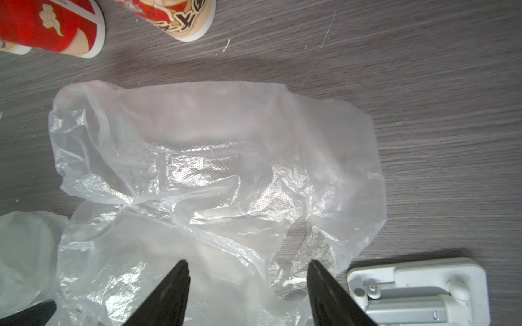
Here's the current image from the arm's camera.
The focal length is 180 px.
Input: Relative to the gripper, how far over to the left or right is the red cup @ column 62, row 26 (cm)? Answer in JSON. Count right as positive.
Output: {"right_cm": -17.5}
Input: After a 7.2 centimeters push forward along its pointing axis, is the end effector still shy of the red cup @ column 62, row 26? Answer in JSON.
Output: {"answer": true}
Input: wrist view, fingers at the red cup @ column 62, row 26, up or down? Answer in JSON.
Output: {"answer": "up"}
